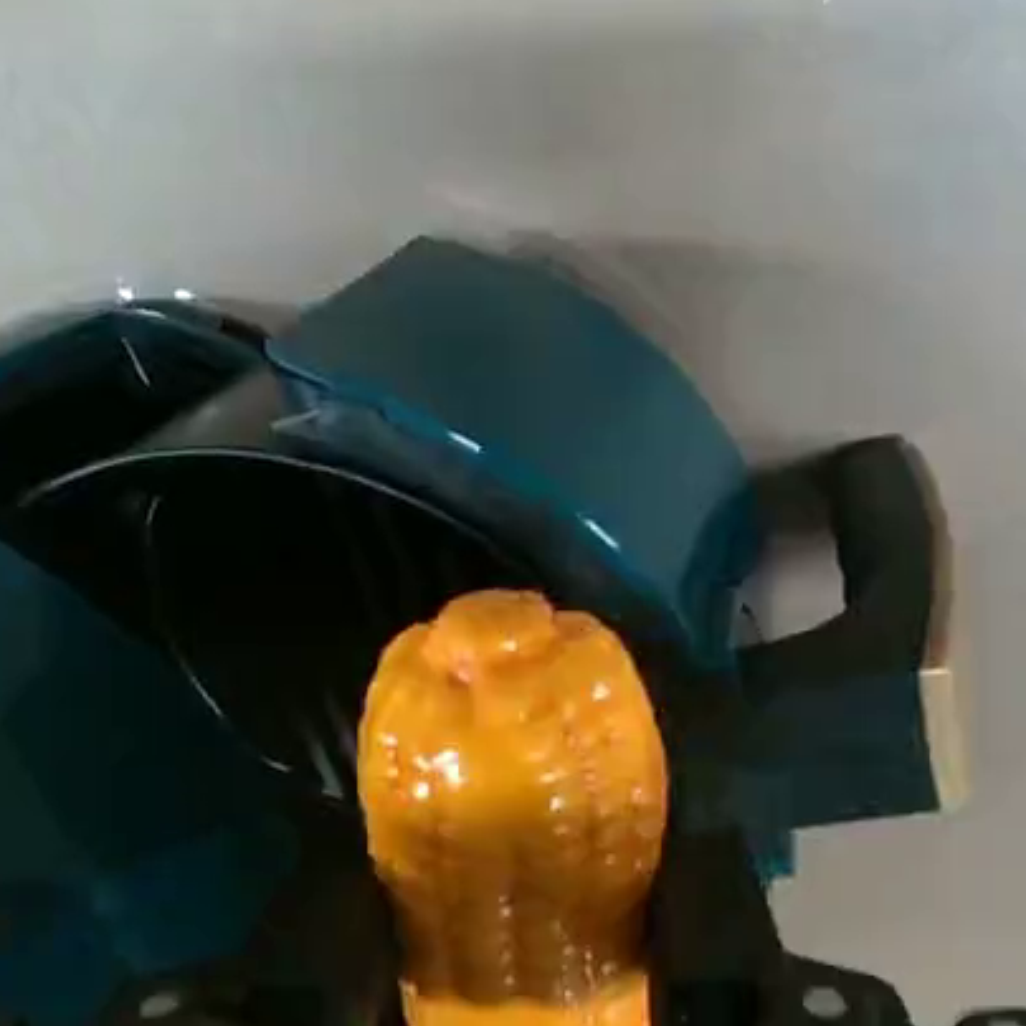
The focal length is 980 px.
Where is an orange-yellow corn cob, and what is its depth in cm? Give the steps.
Pixel: (510, 738)
Edge pixels: (384, 876), (652, 874)
Span in pixels = sqrt((652 - 384)^2 + (876 - 874)^2) = 268 px
Physical span: about 3.4 cm
Distance = focal length * physical span / span in pixels = 980 * 3.4 / 268 = 12.4 cm
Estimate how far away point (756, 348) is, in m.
0.283
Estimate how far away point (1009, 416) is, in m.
0.277
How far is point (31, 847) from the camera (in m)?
0.170
